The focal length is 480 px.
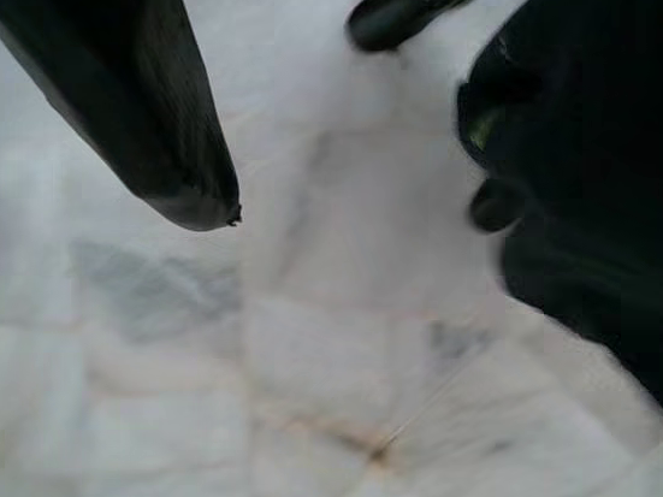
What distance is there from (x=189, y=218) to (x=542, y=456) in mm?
906

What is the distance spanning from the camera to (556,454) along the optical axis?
82.7 centimetres

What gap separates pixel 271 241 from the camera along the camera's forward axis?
710 mm

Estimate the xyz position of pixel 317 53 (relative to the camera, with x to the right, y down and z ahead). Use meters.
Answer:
(-0.018, -0.255, 0.638)

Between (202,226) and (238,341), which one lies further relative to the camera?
(238,341)

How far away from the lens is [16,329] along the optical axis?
2.557ft

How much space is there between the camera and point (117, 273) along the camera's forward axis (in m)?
0.729

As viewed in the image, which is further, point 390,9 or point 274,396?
point 274,396

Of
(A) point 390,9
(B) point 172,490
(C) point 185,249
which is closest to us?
(A) point 390,9

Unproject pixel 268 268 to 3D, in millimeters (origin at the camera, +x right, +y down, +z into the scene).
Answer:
(-92, 31, 720)

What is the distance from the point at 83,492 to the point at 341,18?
86.4cm

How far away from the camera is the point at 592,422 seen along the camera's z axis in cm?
80.9

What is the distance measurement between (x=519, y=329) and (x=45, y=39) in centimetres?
77.8

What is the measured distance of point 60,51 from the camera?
71 millimetres

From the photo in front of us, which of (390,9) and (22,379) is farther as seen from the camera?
(22,379)

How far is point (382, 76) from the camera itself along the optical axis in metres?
0.645

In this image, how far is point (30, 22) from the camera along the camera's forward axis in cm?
6.7

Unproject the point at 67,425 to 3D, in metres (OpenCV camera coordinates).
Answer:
(-0.439, 0.295, 0.806)

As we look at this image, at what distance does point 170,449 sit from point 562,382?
2.202 feet

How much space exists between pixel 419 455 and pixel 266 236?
46.6 centimetres

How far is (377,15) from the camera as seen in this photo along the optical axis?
1.976 feet

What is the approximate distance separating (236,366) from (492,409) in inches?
17.15

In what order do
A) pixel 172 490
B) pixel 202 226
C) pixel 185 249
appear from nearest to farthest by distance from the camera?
pixel 202 226 < pixel 185 249 < pixel 172 490
